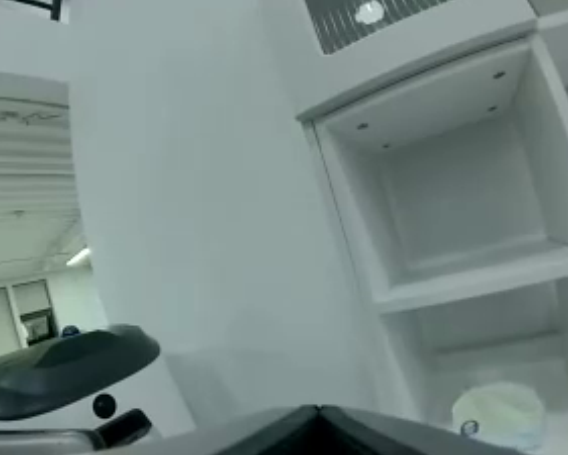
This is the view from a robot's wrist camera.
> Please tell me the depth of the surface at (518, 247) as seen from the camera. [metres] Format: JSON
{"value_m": 0.432}
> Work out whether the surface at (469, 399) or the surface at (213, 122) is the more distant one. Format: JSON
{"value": "surface at (213, 122)"}
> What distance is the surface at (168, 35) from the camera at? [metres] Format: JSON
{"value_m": 0.978}
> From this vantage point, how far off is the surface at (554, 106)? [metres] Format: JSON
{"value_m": 0.238}
